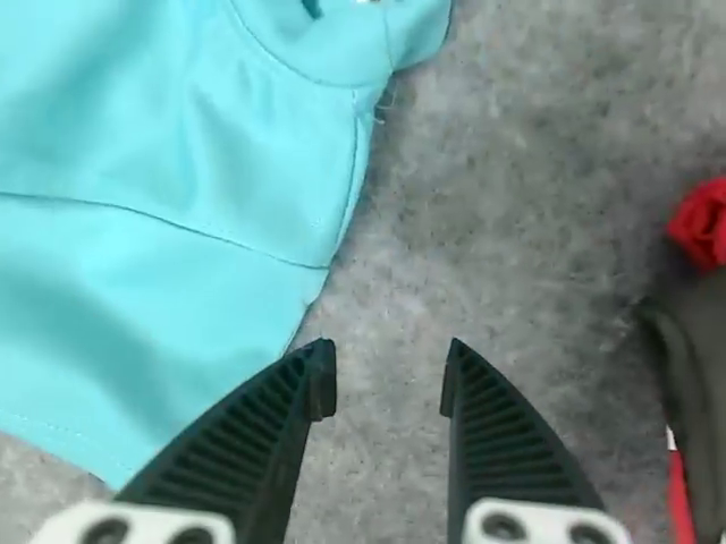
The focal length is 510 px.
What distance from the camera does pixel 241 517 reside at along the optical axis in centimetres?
7.9

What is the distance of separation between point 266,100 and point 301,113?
0.011 metres

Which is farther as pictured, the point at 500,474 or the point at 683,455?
the point at 683,455

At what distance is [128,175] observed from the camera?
15.6cm

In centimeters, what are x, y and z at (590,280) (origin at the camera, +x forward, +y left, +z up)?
(17.0, -7.2, -0.3)

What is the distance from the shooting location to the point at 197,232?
0.160m

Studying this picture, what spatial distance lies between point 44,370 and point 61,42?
0.331 ft

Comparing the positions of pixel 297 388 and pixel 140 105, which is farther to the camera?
pixel 140 105

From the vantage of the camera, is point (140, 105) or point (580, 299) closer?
point (140, 105)

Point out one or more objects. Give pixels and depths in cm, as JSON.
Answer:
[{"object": "teal shirt", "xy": [170, 171], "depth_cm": 15.6}]

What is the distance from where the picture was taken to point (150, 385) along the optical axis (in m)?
0.170

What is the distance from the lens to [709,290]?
0.128 meters

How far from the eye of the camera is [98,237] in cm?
15.9

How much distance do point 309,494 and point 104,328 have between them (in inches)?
3.58

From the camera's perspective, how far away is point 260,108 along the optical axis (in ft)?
0.500

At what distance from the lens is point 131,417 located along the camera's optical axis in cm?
17.1

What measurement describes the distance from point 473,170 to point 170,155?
0.092 metres

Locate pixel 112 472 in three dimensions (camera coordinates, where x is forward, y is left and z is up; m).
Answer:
(0.177, 0.090, -0.069)
